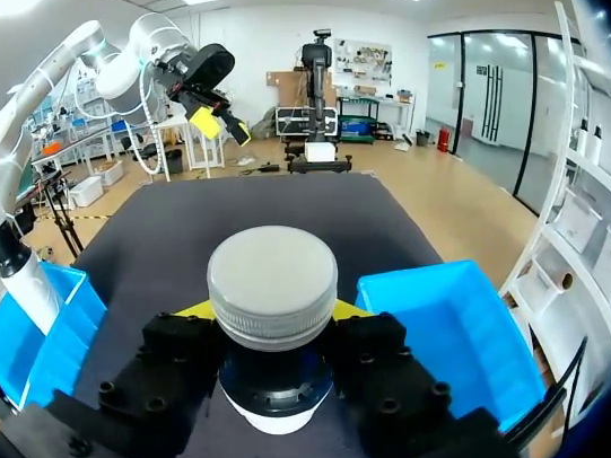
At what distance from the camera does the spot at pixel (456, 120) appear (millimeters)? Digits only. 3268
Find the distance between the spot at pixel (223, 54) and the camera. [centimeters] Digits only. 26.9
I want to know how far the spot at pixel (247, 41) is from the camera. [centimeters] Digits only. 296.7
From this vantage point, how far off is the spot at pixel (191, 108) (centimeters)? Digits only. 24.9
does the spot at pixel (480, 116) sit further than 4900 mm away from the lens nope
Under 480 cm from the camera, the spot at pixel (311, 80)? yep
